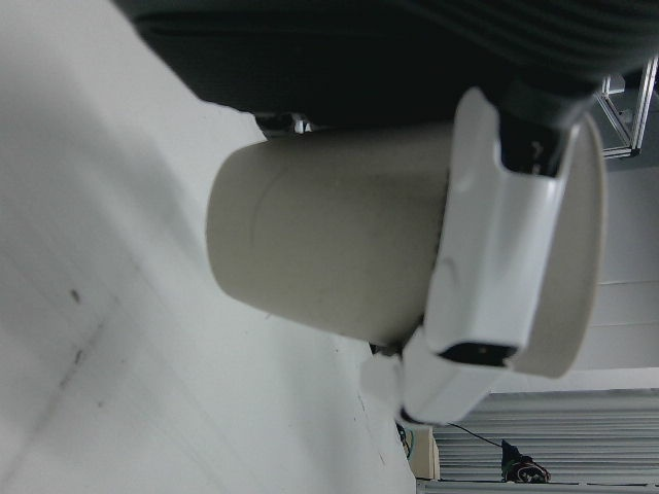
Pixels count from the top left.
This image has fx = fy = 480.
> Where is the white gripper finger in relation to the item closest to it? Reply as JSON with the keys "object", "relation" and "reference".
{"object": "white gripper finger", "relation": "next to", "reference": "cup"}
> Of the cup wall at (330, 237) and the point at (200, 208), which lies nearer to the camera?
The cup wall at (330, 237)
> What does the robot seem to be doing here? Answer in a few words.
Grasping a cup
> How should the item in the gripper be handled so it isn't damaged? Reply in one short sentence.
Hold the cup with a light, steady grip so its wall isn't crushed.
